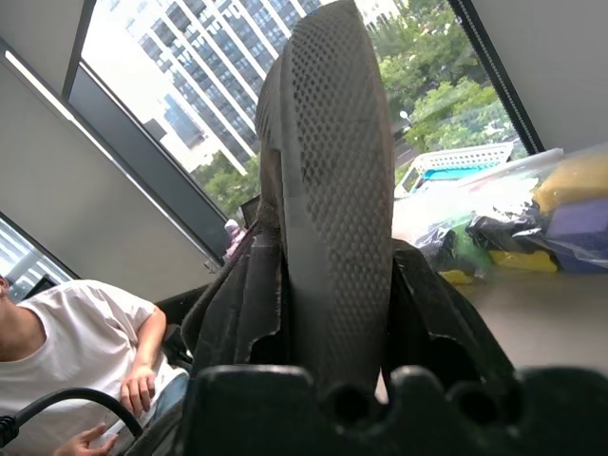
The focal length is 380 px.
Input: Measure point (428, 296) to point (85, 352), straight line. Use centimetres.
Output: About 102.3 centimetres
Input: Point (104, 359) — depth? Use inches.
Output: About 35.5 inches
